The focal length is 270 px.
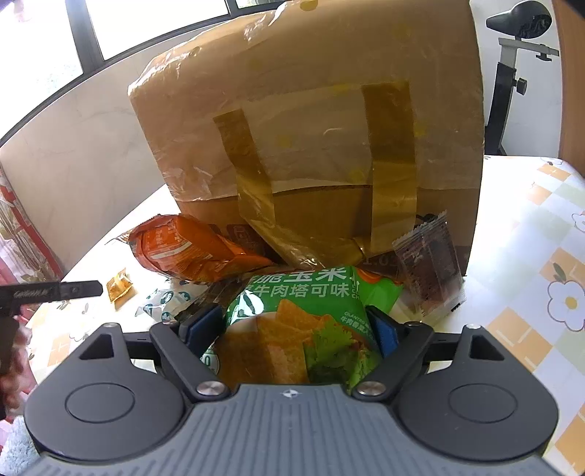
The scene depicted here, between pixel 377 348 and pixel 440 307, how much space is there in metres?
0.107

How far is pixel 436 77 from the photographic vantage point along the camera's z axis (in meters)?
0.119

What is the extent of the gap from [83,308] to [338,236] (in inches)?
15.30

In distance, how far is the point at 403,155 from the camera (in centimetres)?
15.9

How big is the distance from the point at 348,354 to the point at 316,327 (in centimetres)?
1.7

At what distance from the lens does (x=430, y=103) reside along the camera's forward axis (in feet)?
0.430

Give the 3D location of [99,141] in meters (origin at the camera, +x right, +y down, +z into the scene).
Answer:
(-0.815, -0.420, 0.894)

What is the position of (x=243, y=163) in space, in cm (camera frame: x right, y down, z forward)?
(-3.8, -6.2, 21.2)

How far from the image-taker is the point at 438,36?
0.101 metres

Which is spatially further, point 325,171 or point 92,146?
point 92,146

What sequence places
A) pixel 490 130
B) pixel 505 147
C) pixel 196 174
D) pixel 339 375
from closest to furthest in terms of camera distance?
1. pixel 339 375
2. pixel 196 174
3. pixel 490 130
4. pixel 505 147

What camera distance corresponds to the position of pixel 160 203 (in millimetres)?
543

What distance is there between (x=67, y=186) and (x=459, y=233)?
4.430ft

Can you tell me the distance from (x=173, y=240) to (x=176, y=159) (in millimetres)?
88

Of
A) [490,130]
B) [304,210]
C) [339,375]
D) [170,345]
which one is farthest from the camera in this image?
[490,130]

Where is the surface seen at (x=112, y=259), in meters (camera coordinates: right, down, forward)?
(-0.319, 0.034, 0.410)

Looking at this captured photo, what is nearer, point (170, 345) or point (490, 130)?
point (170, 345)

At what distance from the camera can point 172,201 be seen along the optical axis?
1.733 feet

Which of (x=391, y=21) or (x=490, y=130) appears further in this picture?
(x=490, y=130)

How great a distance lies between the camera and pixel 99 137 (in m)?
0.884

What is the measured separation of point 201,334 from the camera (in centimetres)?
10.4

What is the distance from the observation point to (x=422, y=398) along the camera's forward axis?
4.8cm

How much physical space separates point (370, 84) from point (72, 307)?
1.630 ft
